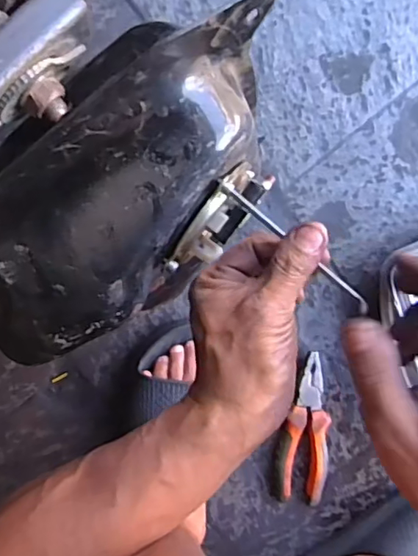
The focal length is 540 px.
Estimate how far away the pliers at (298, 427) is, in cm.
61.3
